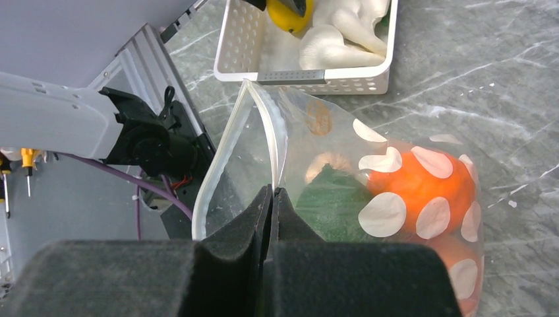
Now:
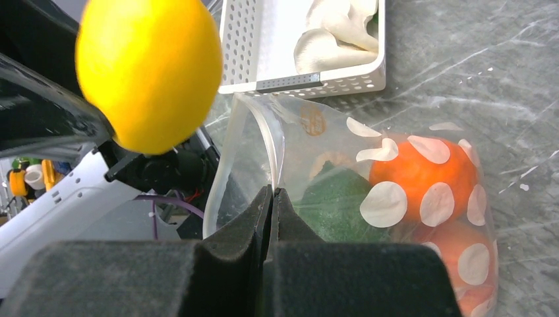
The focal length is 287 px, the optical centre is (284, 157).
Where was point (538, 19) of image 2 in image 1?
[543, 40]
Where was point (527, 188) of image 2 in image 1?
[515, 205]
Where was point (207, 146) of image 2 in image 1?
[199, 132]
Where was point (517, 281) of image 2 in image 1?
[496, 294]
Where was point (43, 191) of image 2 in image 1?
[20, 162]
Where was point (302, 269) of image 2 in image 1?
on the gripper
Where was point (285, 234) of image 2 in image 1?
on the gripper
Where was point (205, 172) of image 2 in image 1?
[196, 160]
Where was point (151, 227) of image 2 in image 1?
[134, 211]
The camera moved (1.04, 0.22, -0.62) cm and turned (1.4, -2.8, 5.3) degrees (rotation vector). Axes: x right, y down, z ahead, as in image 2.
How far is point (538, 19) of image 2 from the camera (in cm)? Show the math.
Same point in image 1: (543, 40)
Lens distortion: small
Corrected for the turn = (543, 40) rotated by (-1.4, 2.8, -5.3) degrees = (554, 18)
Shift in x = 554 − 538 = 16 px
Pixels from centre = 554 − 284 = 270 px
Depth = (focal length × move right − pixels from centre × move ahead) / shift = (287 × 1.04 − 270 × (-0.62)) / 16 = (298.48 − (-167.4)) / 16 = 465.88 / 16 = 29.1 cm
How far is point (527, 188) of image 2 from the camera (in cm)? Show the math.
Same point in image 1: (515, 205)
Lens distortion: small
Corrected for the turn = (515, 205) rotated by (-1.4, 2.8, -5.3) degrees = (544, 191)
Shift in x = 544 − 527 = 17 px
Pixels from centre = 544 − 284 = 260 px
Depth = (focal length × move right − pixels from centre × move ahead) / shift = (287 × 1.04 − 260 × (-0.62)) / 17 = (298.48 − (-161.2)) / 17 = 459.68 / 17 = 27.0 cm
